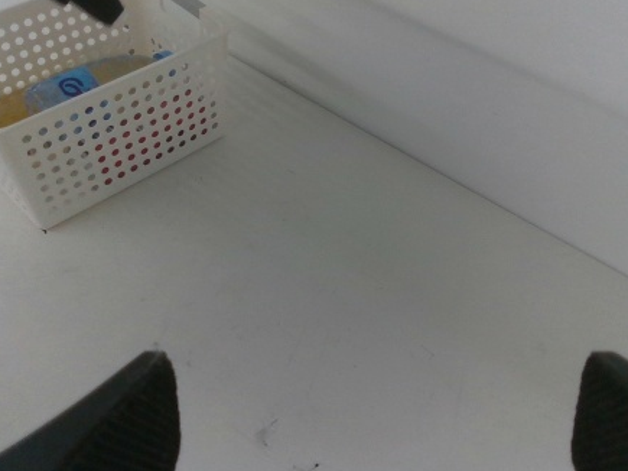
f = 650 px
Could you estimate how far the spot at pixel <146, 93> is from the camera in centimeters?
approx. 63.9cm
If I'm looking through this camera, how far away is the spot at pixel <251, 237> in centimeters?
approx. 67.8cm
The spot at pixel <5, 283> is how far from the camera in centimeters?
approx. 62.2cm
